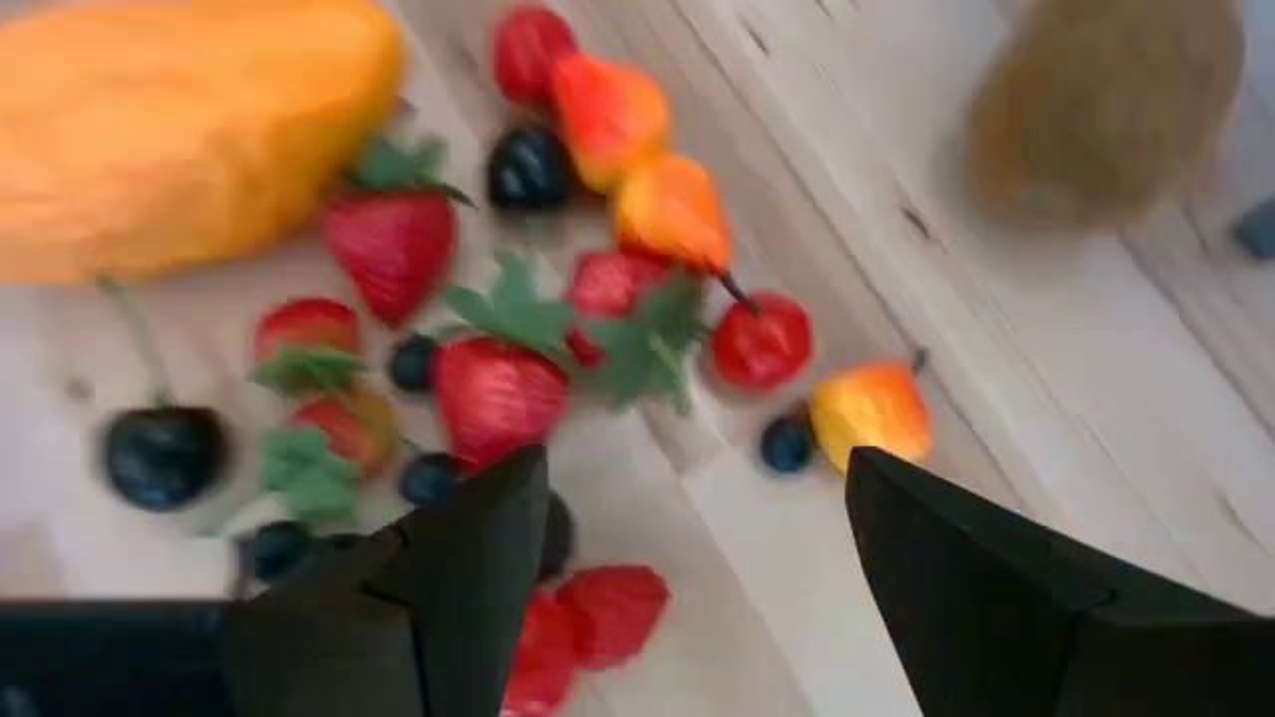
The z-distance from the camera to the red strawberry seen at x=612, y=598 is 14.6 centimetres.
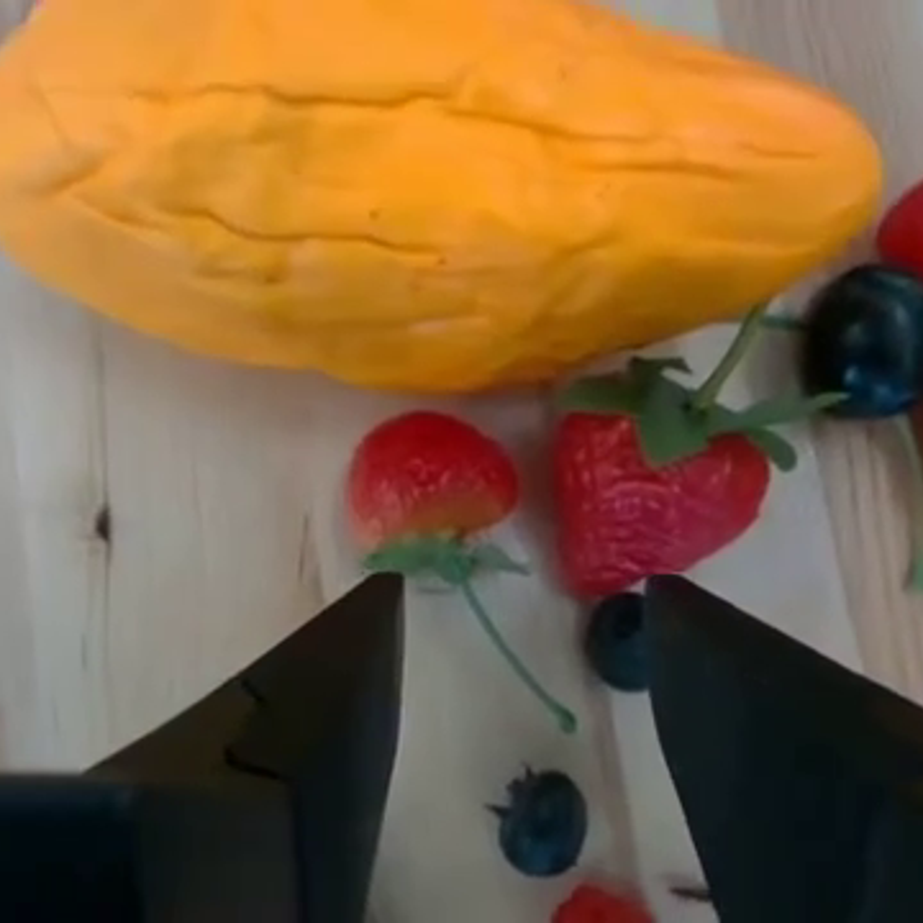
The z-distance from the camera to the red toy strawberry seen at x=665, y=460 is 11.5 centimetres.
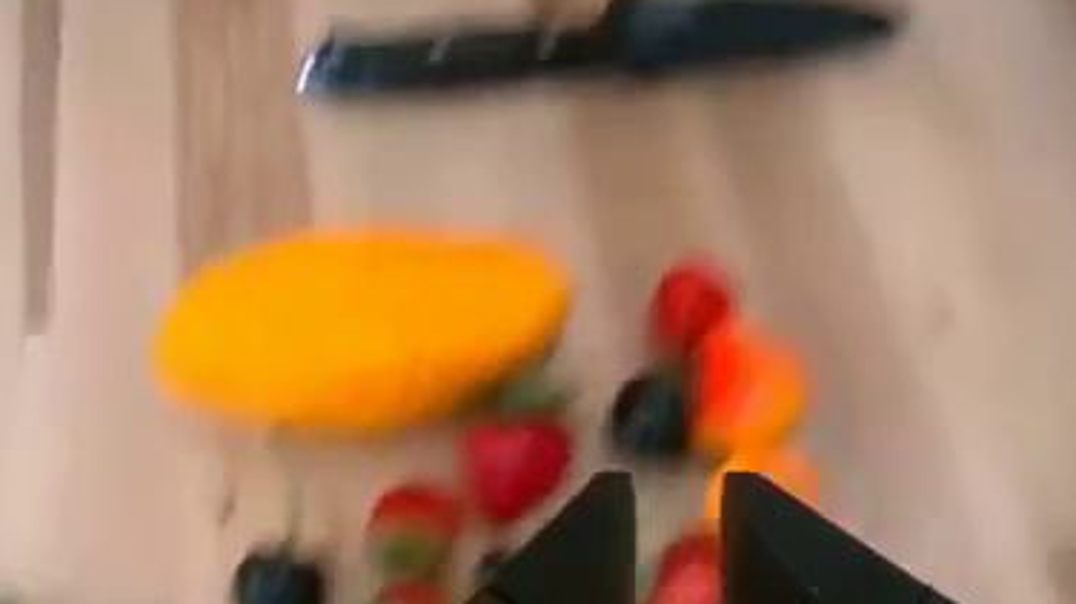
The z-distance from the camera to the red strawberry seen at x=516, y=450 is 24.2 centimetres.
